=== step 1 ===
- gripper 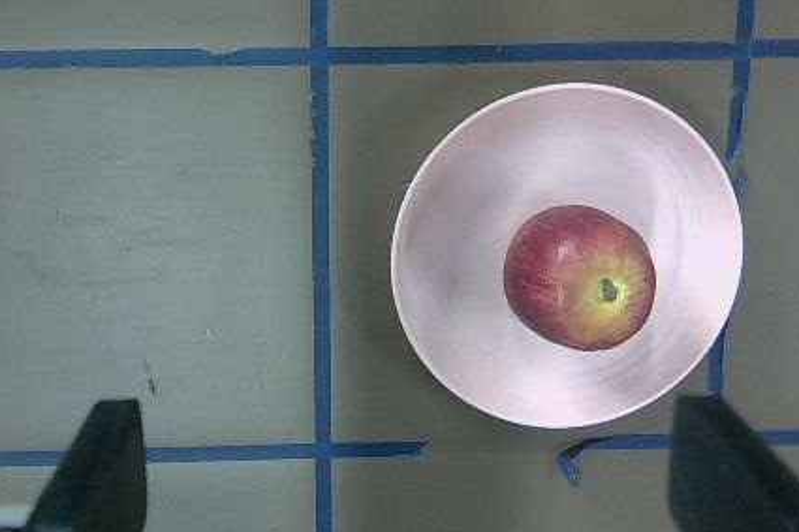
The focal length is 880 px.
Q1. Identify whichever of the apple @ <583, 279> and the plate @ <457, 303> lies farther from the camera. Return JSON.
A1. {"estimate": "plate"}

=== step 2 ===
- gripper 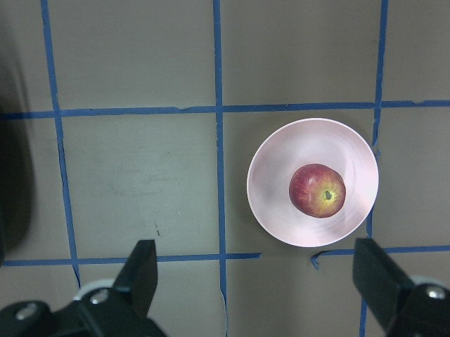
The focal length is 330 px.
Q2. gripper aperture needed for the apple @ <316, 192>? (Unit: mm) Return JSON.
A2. {"estimate_mm": 76}

